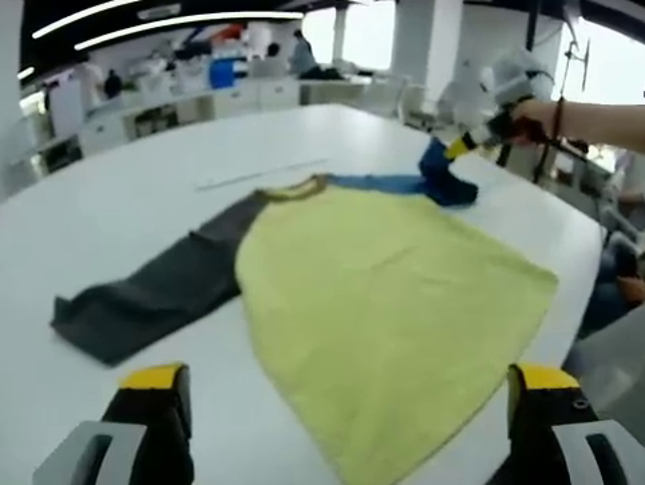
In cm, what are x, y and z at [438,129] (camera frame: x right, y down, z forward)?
(169.0, -170.0, 374.9)

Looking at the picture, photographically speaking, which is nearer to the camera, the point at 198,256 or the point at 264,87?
the point at 198,256

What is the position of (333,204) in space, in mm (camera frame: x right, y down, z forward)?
(17, -59, 440)

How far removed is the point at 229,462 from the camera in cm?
15.4

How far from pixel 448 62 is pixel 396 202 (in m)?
4.586

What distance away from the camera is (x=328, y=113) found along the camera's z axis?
1040 mm

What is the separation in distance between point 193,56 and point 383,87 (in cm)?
440.8

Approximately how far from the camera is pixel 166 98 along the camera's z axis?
1.807 meters

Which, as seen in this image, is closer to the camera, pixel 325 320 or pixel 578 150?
pixel 325 320

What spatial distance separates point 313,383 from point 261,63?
385.8cm

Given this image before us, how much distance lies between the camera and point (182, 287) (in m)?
0.292

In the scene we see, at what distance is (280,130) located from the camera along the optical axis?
2.684 feet

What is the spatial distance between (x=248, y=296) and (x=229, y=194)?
25.1cm

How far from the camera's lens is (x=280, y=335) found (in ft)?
0.822

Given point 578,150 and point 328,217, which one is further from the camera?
point 578,150

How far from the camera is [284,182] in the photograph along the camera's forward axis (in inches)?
20.17

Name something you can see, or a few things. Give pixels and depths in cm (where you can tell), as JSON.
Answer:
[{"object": "shirt", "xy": [376, 308], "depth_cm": 27.8}, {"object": "big white table", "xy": [28, 268]}]

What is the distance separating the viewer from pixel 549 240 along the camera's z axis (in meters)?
0.388
